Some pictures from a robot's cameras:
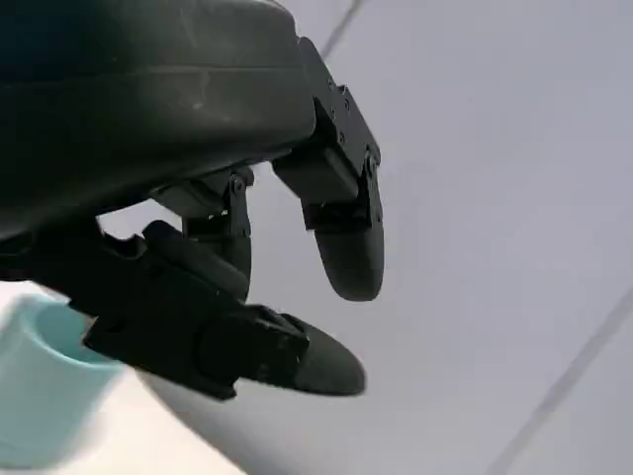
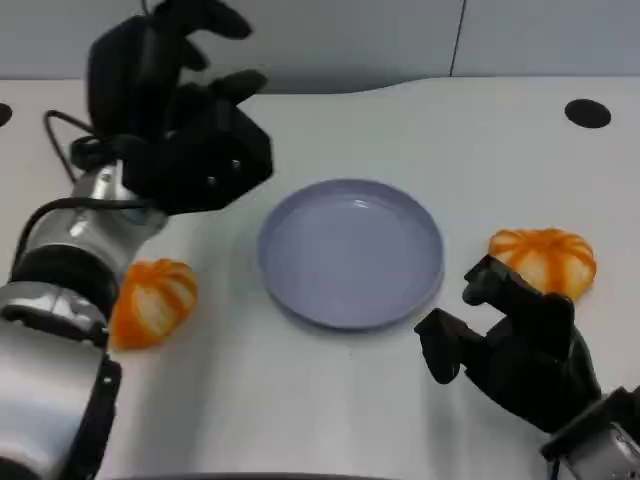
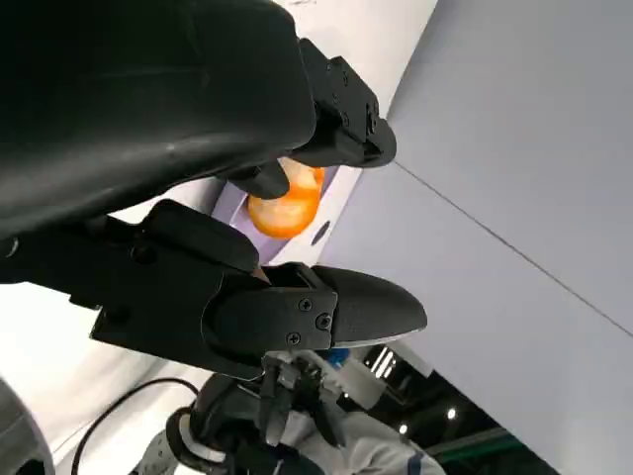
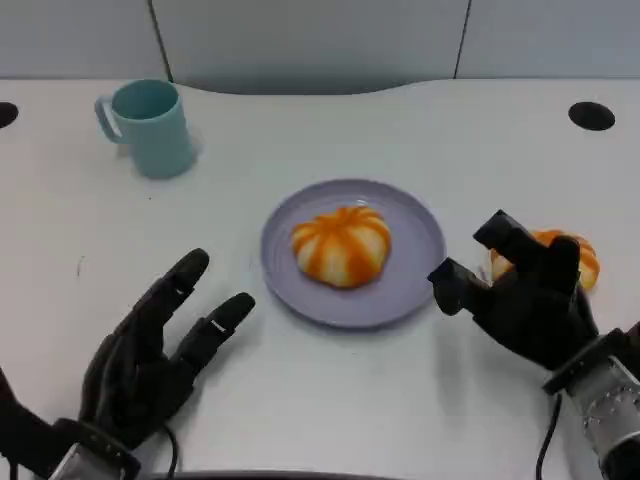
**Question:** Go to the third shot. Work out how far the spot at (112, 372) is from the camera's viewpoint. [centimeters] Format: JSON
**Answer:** {"answer_cm": 31.1}

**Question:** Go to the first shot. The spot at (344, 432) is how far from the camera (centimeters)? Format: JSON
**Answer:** {"answer_cm": 42.5}

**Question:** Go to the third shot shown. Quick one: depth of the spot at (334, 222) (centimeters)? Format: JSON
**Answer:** {"answer_cm": 79.1}

